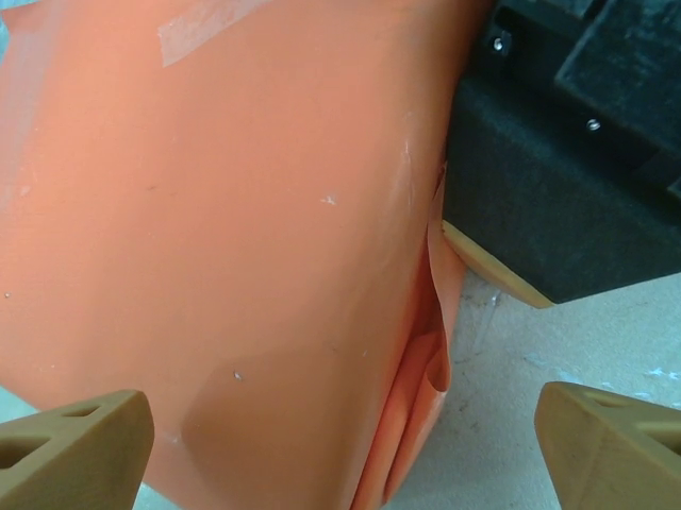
(1) Determine if the end effector, advanced 5.1 cm along its pointing direction, would still be short of the orange paper at (235, 235).
Solution: No.
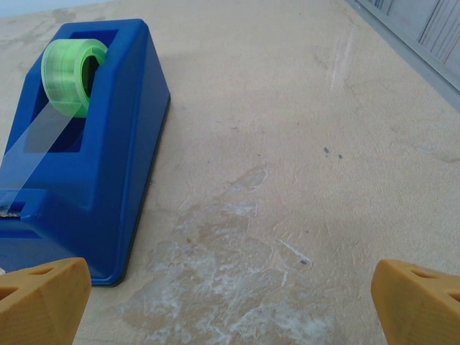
(2) Determine if the end effector, advanced 10 cm along its pointing direction, would still be short of the green tape roll at (72, 75).
Solution: No.
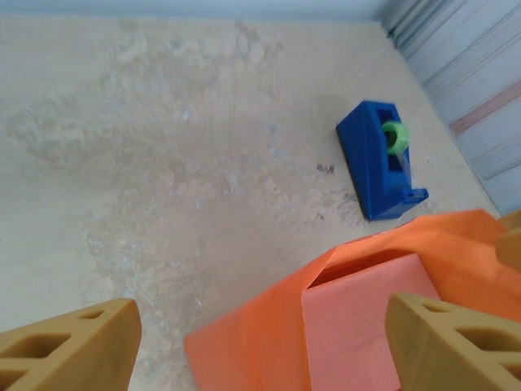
(3) Determine if the end effector, advanced 20 cm along its pointing direction, would still be short of the dispenser at (379, 159).
Solution: Yes.
